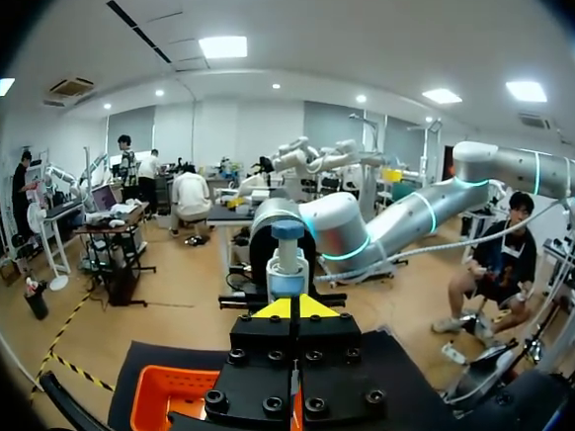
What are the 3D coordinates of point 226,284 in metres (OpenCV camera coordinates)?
(-0.586, 0.657, 1.884)

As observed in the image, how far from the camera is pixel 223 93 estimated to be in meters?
3.852

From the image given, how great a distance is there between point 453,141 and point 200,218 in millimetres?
7201

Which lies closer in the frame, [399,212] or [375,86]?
[399,212]

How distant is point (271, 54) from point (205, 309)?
3.179 meters

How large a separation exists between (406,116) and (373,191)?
409.0 cm

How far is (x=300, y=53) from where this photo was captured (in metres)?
2.277

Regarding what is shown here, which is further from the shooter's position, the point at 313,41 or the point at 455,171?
the point at 313,41

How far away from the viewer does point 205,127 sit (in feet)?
13.686

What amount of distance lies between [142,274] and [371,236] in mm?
2336

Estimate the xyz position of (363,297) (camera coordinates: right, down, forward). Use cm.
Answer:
(68.2, 74.1, 171.8)

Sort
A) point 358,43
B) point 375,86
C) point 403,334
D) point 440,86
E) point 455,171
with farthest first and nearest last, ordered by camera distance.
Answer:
point 375,86 > point 440,86 > point 358,43 > point 403,334 > point 455,171

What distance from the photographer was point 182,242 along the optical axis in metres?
2.636

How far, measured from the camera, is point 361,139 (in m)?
5.163

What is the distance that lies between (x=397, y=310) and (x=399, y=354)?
1.393 meters

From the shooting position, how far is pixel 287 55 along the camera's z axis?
2.351 m

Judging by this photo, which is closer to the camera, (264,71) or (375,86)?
(264,71)

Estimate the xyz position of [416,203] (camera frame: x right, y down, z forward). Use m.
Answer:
(0.268, -0.026, 0.378)

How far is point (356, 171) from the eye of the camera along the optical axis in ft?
14.764

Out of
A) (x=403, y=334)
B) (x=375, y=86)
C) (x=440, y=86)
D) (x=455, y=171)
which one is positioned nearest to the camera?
(x=455, y=171)

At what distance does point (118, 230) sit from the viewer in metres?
1.117

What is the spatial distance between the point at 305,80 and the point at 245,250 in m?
3.006

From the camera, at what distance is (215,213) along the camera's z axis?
4.824 feet
